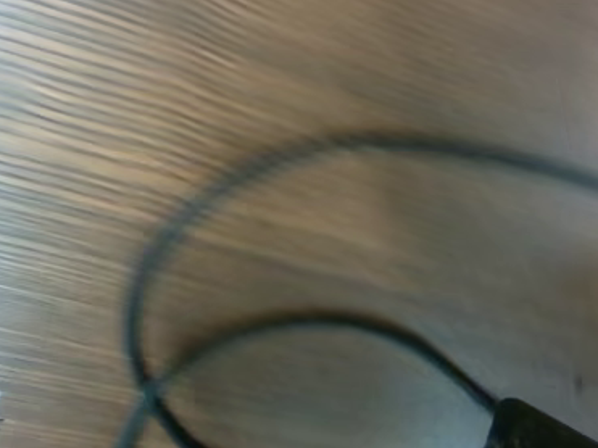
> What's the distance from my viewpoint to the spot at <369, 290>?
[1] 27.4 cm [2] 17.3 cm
2
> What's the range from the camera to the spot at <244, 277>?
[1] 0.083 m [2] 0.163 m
2
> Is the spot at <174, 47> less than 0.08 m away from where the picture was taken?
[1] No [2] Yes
1
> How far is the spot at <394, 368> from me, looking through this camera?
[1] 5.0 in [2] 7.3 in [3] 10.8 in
2
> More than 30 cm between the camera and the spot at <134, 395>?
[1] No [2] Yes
1
